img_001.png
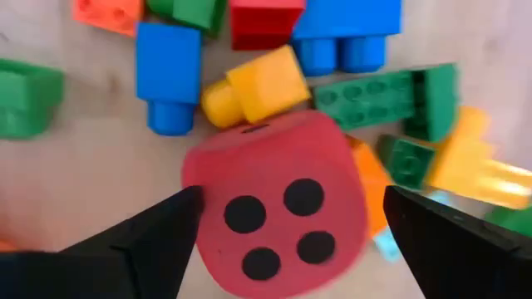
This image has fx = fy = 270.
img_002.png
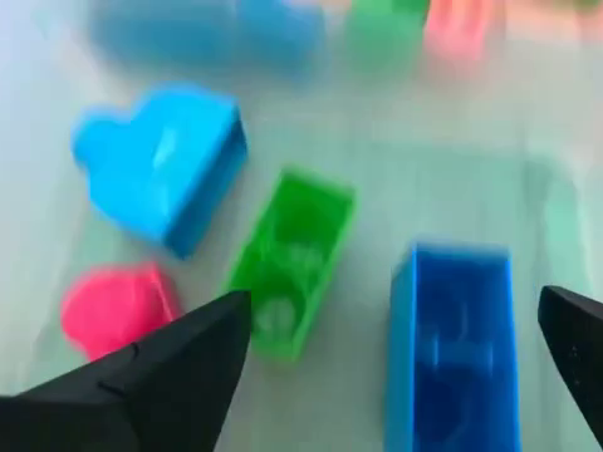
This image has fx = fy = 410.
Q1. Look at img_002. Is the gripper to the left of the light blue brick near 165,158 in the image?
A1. No.

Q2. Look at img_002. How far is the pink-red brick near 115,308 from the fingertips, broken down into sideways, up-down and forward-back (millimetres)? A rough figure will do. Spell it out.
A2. Left eighty-eight millimetres, down thirteen millimetres, forward eighteen millimetres.

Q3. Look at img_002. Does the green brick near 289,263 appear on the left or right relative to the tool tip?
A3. Left.

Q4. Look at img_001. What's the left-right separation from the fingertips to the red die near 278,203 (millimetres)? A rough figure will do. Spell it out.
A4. Left six millimetres.

